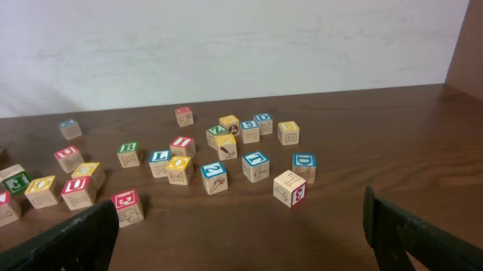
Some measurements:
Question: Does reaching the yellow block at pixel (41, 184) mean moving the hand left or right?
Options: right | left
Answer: left

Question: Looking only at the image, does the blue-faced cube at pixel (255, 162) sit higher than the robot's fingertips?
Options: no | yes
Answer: yes

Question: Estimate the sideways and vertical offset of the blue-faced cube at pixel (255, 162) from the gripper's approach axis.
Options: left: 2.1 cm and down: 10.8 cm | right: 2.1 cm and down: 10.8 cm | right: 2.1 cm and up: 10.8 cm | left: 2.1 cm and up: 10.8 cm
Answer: right: 2.1 cm and down: 10.8 cm

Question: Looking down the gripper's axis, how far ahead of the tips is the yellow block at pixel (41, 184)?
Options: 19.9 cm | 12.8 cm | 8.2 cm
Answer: 19.9 cm

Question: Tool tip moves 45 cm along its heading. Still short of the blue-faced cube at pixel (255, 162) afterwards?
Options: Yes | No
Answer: No

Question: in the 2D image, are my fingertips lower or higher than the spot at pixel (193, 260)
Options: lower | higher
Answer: higher

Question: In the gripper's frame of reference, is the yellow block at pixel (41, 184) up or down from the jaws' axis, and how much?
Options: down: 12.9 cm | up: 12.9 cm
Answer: down: 12.9 cm

